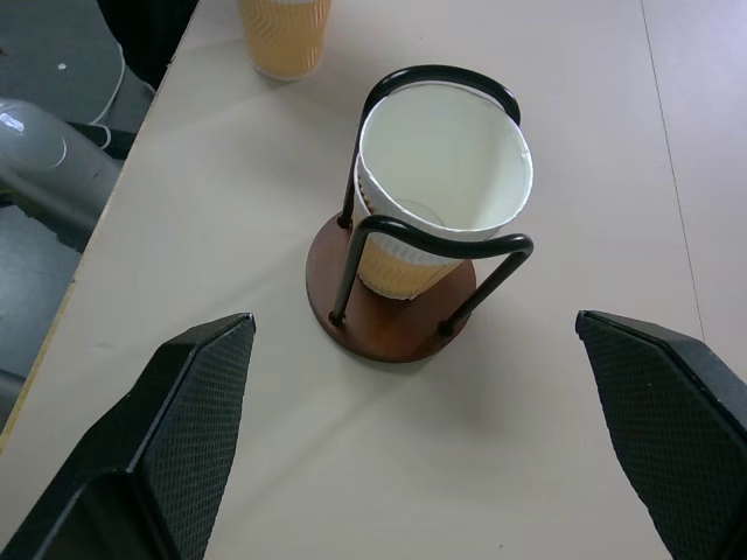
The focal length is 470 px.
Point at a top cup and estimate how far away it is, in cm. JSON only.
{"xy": [445, 160], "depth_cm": 23.5}
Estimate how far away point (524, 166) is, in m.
0.197
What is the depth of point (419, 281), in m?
0.230
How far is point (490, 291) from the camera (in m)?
0.216
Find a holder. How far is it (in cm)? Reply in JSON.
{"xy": [385, 329], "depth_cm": 26.6}
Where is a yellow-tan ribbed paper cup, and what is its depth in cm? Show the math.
Location: (284, 29)
Edges: (246, 39), (322, 39)
Span in the image = 322 - 246 = 76 px
Physical span: about 5.2 cm
Depth = focal length * physical span / span in the image = 470 * 5.2 / 76 = 32.2 cm
